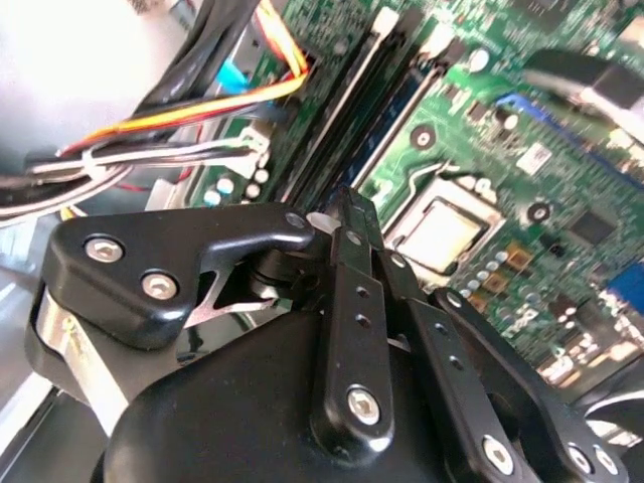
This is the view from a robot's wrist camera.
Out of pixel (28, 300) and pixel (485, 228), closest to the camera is pixel (28, 300).
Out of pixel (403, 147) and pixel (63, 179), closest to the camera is pixel (63, 179).
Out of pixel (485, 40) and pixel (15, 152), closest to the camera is pixel (485, 40).
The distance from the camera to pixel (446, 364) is 0.083m.
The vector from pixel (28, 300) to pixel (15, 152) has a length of 0.096m.
